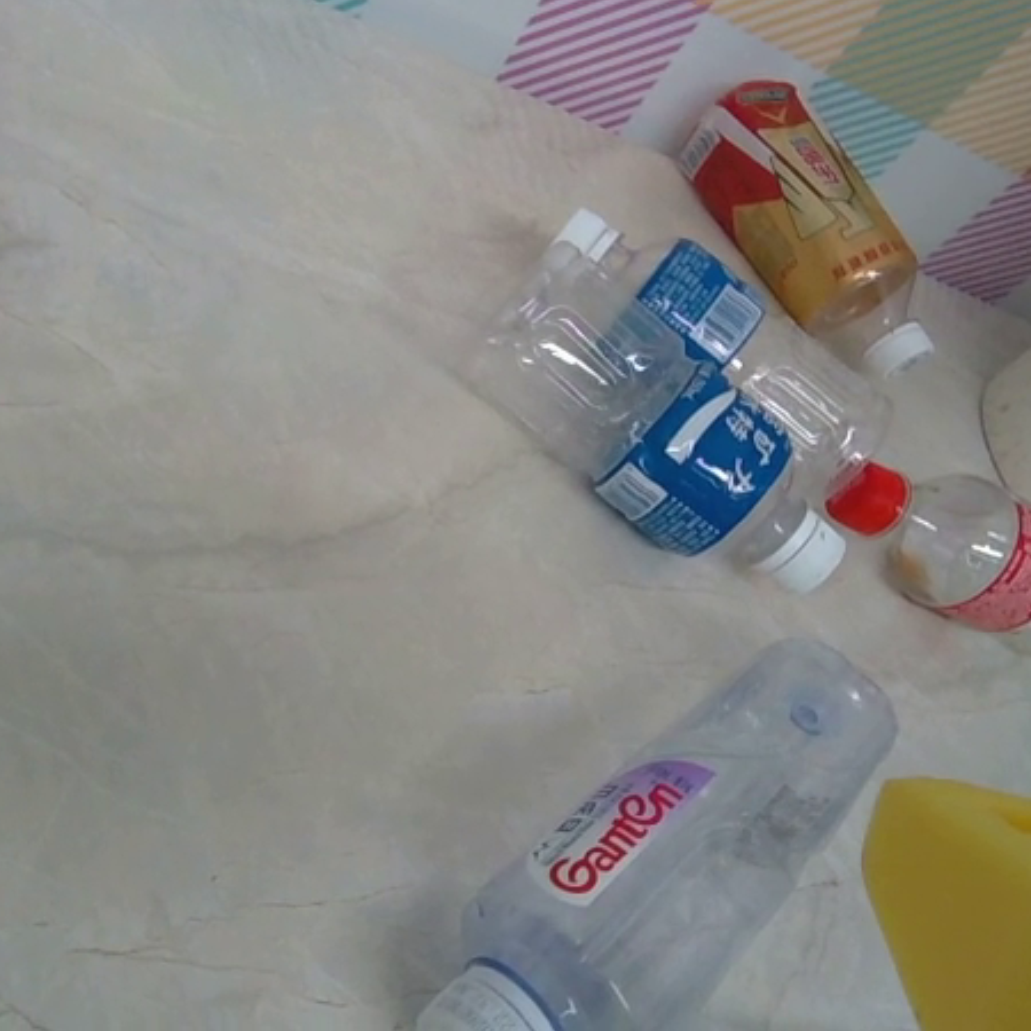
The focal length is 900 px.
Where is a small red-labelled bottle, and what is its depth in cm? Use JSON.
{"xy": [995, 567], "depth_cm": 37.6}
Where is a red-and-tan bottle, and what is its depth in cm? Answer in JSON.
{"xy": [812, 200], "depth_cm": 47.9}
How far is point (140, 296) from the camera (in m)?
0.315
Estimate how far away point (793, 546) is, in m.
0.332
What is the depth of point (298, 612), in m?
0.275
